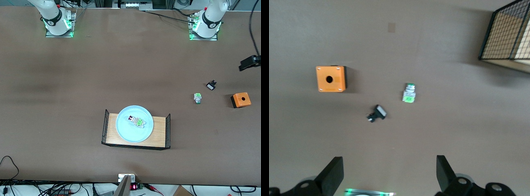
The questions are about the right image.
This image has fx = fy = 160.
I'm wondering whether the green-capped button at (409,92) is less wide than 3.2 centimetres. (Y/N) N.
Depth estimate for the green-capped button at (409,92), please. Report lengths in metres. 0.535 metres from the camera.
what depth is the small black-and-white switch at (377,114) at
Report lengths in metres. Around 0.540 metres.
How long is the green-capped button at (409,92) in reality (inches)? Roughly 2.6 inches at its longest.
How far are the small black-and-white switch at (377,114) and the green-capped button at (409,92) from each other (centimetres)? approx 13.0 centimetres
